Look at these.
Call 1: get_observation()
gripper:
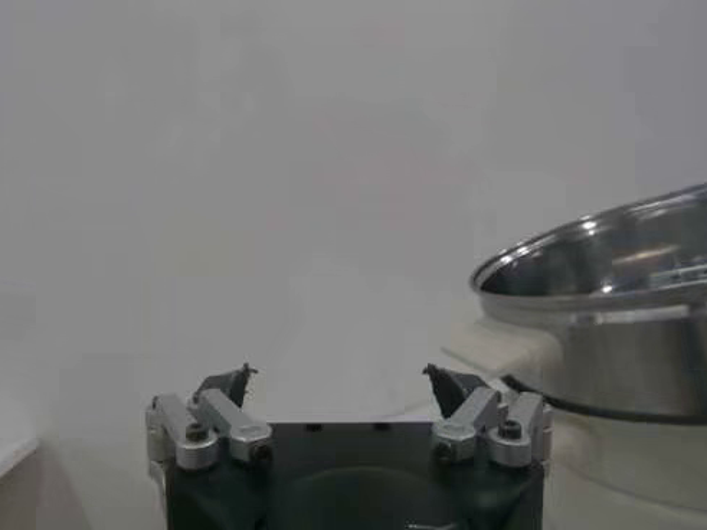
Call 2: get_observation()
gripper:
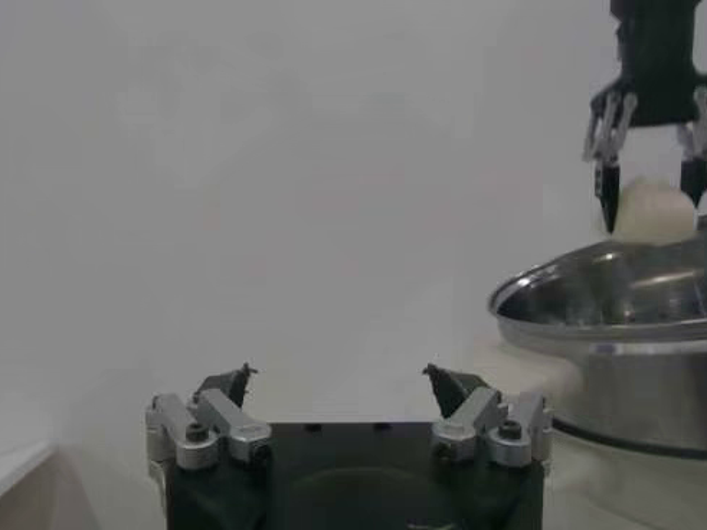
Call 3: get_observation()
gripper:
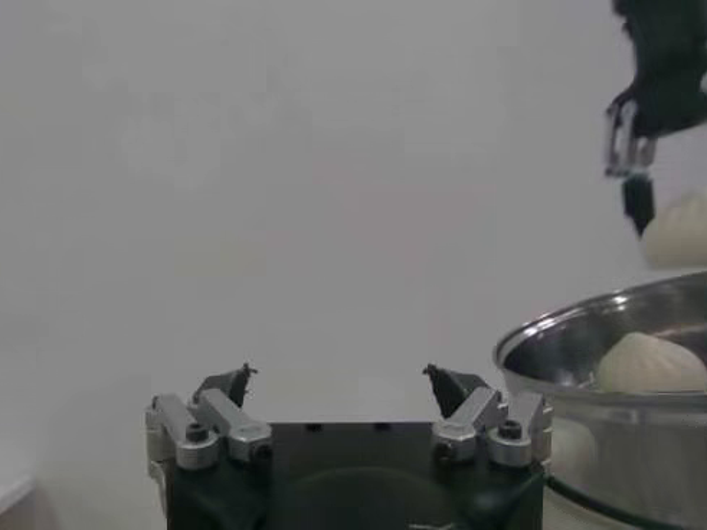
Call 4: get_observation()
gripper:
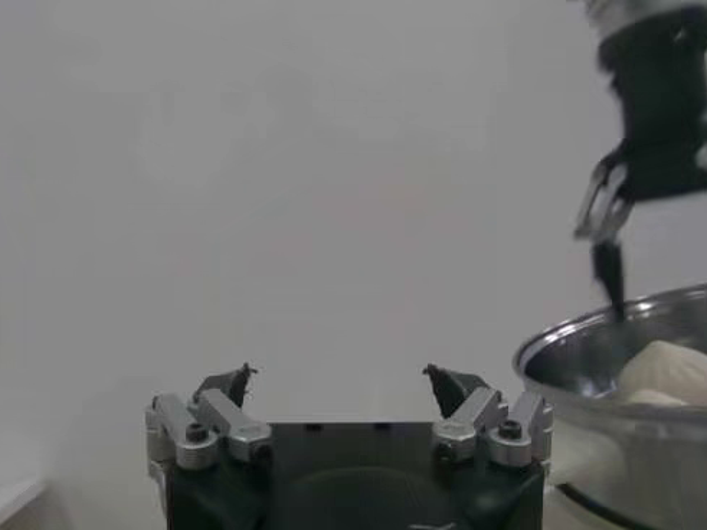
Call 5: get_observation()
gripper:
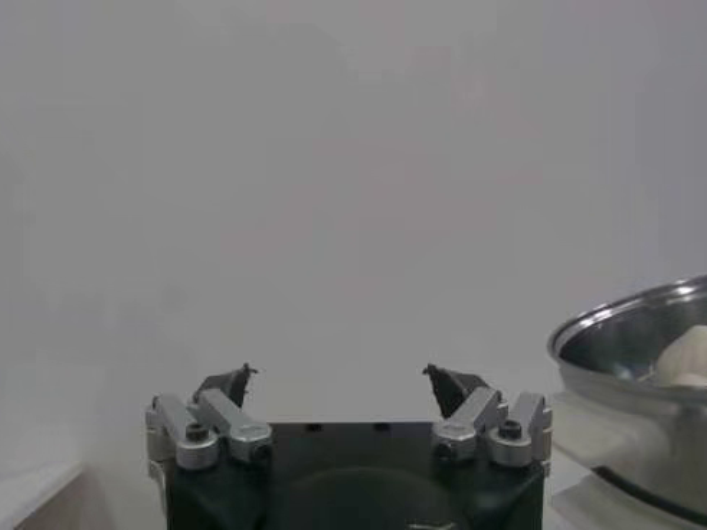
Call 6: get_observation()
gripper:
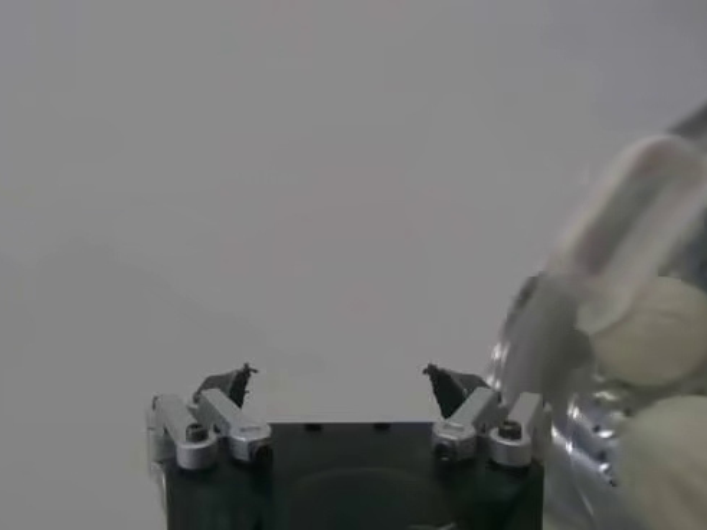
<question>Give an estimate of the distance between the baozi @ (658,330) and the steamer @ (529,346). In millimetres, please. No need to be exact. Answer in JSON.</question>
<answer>{"answer_mm": 78}</answer>
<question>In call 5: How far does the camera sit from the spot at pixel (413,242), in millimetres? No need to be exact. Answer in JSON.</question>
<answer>{"answer_mm": 677}</answer>
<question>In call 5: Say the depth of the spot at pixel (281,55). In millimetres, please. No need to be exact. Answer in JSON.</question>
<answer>{"answer_mm": 669}</answer>
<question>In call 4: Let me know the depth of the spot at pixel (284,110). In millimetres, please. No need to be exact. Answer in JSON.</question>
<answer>{"answer_mm": 669}</answer>
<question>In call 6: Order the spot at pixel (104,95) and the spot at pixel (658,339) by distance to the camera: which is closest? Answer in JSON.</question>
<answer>{"answer": "spot at pixel (658,339)"}</answer>
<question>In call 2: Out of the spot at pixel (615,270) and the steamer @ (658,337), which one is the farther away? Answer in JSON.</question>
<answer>{"answer": "spot at pixel (615,270)"}</answer>
